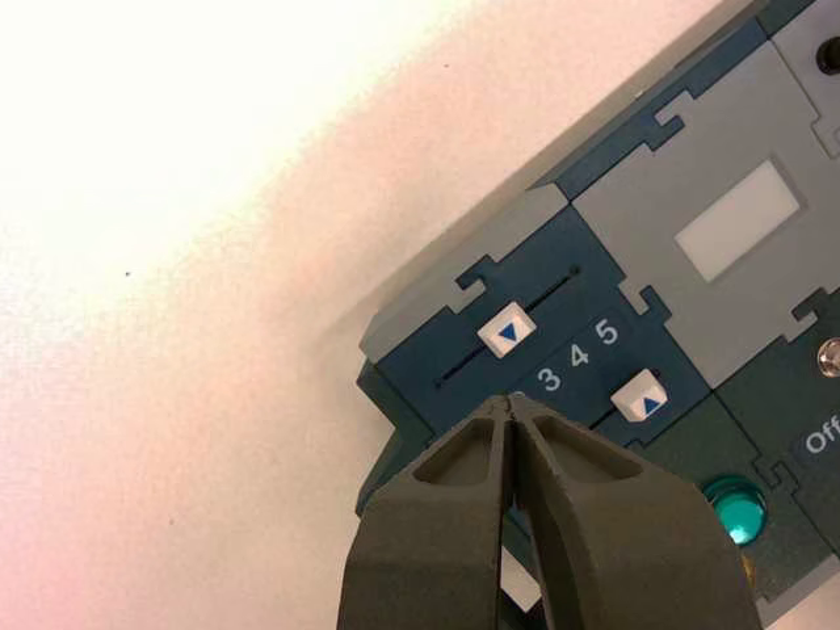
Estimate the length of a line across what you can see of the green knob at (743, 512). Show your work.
Real size ~ 2.7 cm
Edges: (723, 478), (757, 535)
Size in the image = sqrt((757 - 723)**2 + (535 - 478)**2) = 66 px
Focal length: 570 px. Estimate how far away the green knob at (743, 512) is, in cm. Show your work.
Distance = focal length * real size / size in the image = 570 * 2.7 / 66 = 23.3 cm
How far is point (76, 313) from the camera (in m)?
0.294
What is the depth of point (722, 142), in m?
0.220
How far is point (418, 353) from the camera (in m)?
0.223
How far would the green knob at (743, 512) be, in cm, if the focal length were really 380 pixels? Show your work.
Distance = focal length * real size / size in the image = 380 * 2.7 / 66 = 15.5 cm
